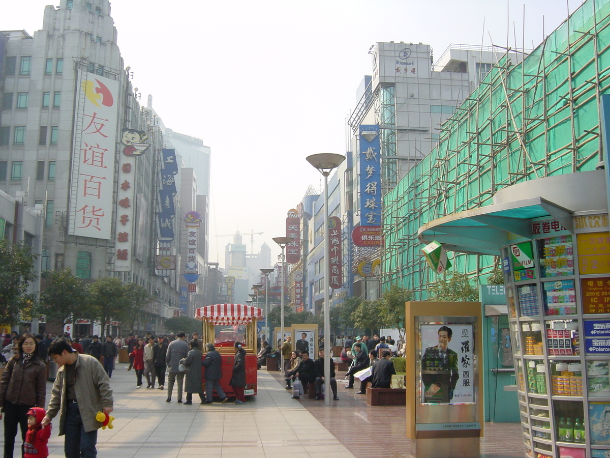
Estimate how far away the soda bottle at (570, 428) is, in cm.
679.3
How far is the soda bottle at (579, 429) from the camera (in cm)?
672.7
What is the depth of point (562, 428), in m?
6.855
